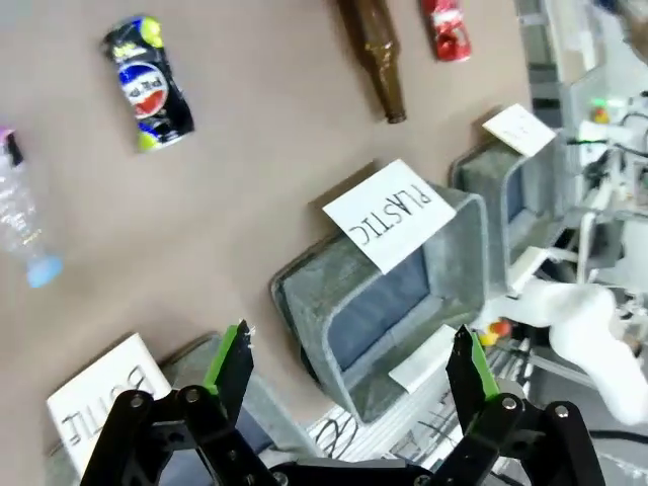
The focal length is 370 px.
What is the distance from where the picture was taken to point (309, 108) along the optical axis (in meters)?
0.385

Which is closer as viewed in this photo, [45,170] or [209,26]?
[45,170]

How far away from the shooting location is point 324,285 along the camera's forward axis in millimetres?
371

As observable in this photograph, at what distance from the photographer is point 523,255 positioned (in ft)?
2.113

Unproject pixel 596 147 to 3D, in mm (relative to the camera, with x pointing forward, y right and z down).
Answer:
(1327, 1264, -468)

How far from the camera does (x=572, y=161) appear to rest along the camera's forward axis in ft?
4.710

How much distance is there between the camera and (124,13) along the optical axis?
0.246 meters

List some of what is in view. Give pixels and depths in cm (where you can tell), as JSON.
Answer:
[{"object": "blue cap", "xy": [44, 270], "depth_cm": 23.5}, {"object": "dark brown glass bottle", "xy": [375, 52]}, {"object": "brown bench", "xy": [254, 203], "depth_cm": 37.5}, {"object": "red-white-blue logo", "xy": [148, 83], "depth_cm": 24.5}]

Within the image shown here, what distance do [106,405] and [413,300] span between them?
17.90 inches

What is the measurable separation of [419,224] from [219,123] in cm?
23.5

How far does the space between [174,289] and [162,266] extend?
0.088ft

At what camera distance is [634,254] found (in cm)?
248.0

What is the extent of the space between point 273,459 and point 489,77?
71.4 centimetres

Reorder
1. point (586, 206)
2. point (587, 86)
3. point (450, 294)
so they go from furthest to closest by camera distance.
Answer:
point (586, 206), point (587, 86), point (450, 294)

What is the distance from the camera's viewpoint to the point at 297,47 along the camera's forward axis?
35.5 cm

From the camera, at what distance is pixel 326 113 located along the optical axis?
39.9 centimetres

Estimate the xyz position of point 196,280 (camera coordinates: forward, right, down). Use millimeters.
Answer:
(358, -129, 33)

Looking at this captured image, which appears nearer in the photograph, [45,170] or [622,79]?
[45,170]
